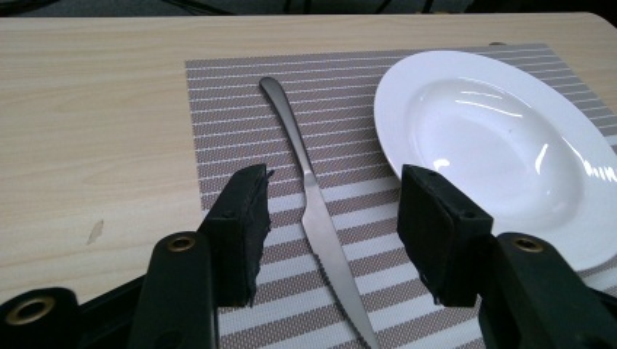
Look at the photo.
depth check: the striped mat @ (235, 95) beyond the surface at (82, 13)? no
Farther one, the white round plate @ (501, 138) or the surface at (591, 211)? white round plate @ (501, 138)
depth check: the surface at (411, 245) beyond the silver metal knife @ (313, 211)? no
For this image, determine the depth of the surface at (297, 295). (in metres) 0.195
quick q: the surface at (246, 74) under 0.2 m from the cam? no
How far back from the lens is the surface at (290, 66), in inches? 12.0
